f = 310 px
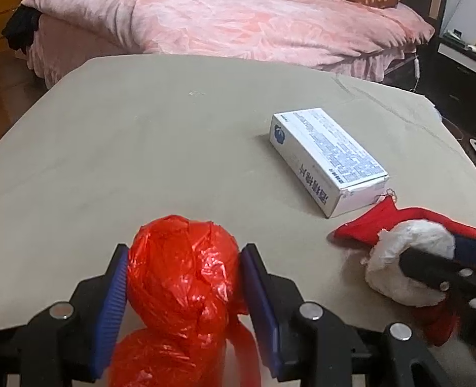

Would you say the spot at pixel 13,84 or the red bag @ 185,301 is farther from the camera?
The spot at pixel 13,84 is further away.
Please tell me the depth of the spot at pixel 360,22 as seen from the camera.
Somewhere near 0.924 m.
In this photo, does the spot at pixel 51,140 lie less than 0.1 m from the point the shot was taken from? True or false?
false
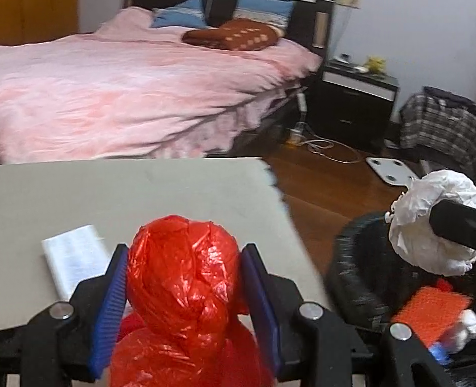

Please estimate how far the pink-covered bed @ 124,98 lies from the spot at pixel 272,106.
0.866 m
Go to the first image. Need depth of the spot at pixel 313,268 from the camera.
Maybe 0.196 m.
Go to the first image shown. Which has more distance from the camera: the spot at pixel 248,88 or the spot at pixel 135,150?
That would be the spot at pixel 248,88.
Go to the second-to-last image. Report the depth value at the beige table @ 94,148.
Its depth is about 0.262 m.
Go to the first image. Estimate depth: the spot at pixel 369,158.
Somewhere near 0.239 m.
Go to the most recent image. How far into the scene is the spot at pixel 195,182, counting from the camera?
It's 0.456 m away.
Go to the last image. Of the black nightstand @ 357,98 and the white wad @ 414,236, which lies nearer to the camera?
The white wad is in front.
